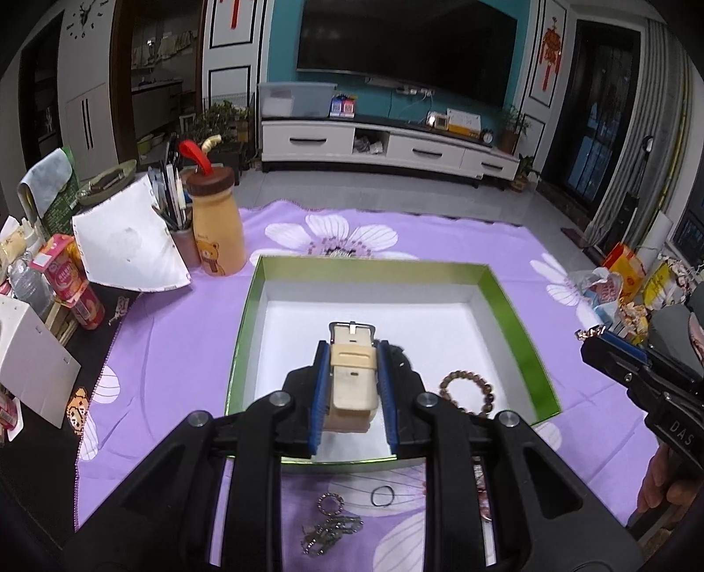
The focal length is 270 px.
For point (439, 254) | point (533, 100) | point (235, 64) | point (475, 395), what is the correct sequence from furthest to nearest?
point (533, 100)
point (235, 64)
point (439, 254)
point (475, 395)

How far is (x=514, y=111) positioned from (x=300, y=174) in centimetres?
194.5

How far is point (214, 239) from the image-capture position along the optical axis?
31.0cm

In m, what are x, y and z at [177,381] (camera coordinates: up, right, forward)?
(-0.108, -0.183, 0.226)

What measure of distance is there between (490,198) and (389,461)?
2.192 meters

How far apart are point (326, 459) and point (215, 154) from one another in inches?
67.39

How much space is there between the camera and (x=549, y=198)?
7.303 ft

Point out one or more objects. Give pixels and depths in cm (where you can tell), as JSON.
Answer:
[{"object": "silver chain", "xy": [328, 530]}, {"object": "open green box", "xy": [515, 317], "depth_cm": 25.4}, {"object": "bear-print bottle", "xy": [218, 225], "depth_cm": 30.4}, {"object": "white paper fan", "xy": [128, 238], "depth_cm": 27.8}, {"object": "pen cup", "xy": [181, 238], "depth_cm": 31.3}, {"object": "brown bead bracelet", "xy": [467, 392]}]

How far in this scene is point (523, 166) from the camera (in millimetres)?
2049

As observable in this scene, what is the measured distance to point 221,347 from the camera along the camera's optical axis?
267 millimetres

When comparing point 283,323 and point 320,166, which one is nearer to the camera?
point 283,323

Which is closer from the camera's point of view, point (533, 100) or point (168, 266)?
point (168, 266)

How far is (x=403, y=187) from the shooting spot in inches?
68.75

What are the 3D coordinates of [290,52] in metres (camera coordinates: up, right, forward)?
(1.578, -0.431, 1.355)

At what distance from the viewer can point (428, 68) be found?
1490mm

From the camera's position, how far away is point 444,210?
1.589 meters

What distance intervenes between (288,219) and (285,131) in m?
1.366

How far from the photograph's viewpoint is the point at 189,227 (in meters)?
0.317
